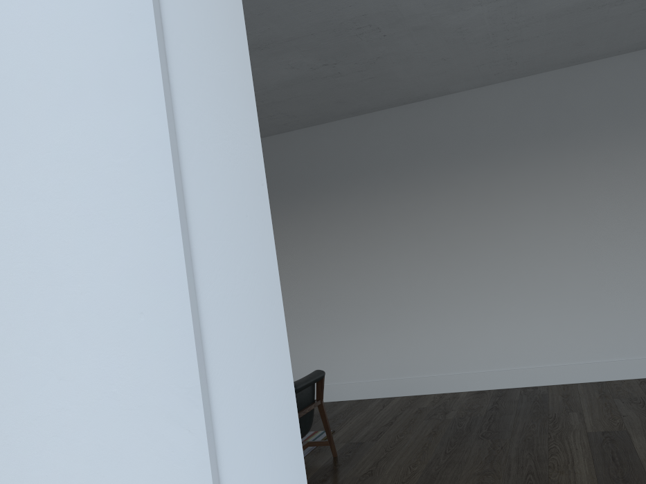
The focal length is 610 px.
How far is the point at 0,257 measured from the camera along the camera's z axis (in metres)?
1.64

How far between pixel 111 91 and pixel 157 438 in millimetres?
851

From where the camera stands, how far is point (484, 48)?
17.7 ft

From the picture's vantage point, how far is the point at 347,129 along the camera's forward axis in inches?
280

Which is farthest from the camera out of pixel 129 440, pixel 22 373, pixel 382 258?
pixel 382 258

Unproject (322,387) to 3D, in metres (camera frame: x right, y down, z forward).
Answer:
(0.00, 1.16, 4.90)

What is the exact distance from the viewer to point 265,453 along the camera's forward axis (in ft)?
3.86

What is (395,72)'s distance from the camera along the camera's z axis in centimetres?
573

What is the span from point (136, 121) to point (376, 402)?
18.6 ft

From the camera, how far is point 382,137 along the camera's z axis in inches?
274

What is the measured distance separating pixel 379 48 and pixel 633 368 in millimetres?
3982

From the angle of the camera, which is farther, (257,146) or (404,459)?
(404,459)

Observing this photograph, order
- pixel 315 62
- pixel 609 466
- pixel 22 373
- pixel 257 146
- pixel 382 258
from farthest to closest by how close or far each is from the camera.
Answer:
pixel 382 258 → pixel 315 62 → pixel 609 466 → pixel 22 373 → pixel 257 146

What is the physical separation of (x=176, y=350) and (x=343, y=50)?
4.01 m

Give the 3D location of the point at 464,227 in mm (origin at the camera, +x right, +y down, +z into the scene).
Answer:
(1538, -154, 6623)

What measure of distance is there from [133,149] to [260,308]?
548mm

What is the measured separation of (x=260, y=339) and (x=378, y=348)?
5848 millimetres

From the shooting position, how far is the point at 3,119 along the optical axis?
1.65 metres

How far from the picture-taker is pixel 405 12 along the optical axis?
14.5 feet

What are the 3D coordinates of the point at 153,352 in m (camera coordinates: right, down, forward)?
(-0.40, 0.26, 1.47)

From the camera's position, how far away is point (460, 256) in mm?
6638

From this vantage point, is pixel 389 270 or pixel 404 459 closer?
pixel 404 459

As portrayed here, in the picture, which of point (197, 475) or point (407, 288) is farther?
point (407, 288)
